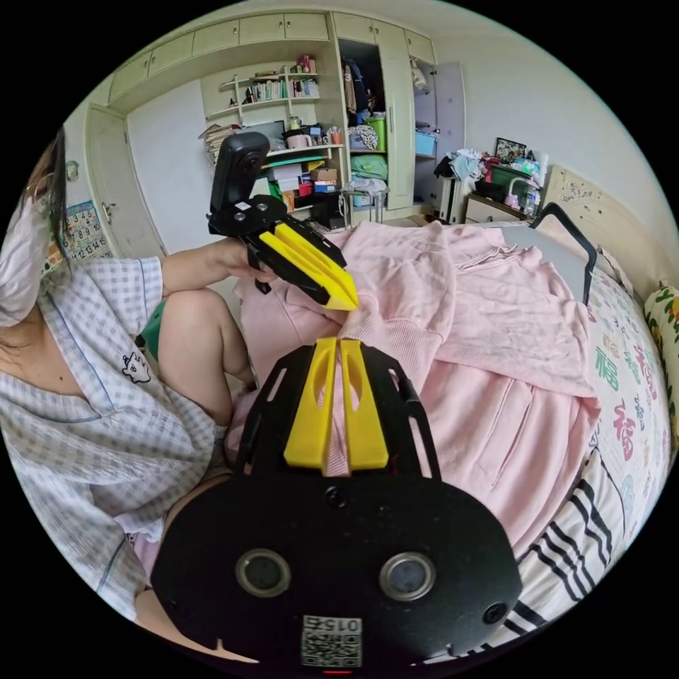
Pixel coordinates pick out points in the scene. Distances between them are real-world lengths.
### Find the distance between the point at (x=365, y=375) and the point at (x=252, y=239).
0.15 m or so.

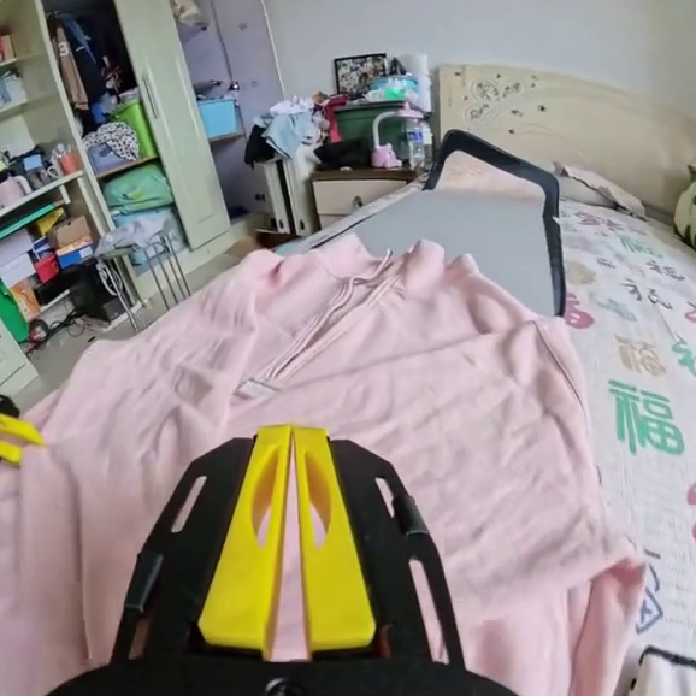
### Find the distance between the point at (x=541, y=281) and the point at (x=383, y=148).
1.41 m or so.

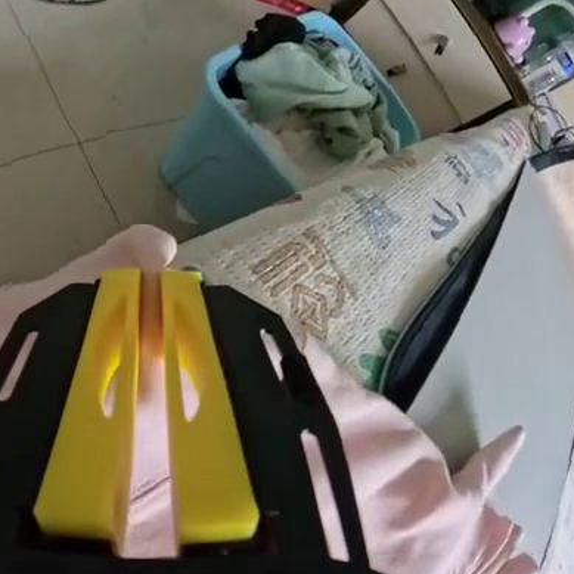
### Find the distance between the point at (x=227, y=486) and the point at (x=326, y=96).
0.71 m or so.

